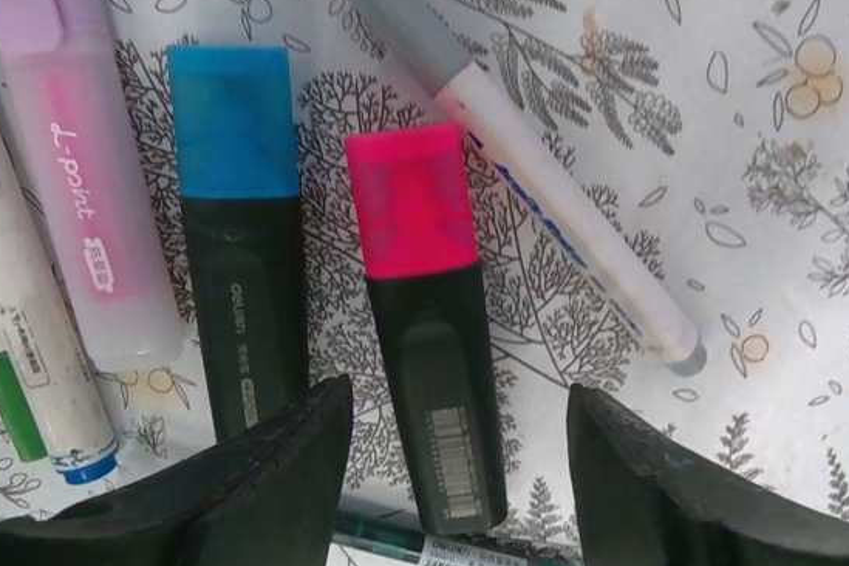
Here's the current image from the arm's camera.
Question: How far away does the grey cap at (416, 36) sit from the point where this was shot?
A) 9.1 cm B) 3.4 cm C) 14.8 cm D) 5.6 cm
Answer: C

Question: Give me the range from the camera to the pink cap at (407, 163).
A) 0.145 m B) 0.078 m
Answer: A

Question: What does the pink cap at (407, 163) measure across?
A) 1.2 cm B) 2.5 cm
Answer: B

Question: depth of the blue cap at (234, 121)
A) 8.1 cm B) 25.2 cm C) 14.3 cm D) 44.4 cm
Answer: C

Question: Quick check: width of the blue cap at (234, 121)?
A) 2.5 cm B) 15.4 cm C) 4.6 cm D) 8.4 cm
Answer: A

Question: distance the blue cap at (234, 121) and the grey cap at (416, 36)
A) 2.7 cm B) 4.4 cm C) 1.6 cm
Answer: B

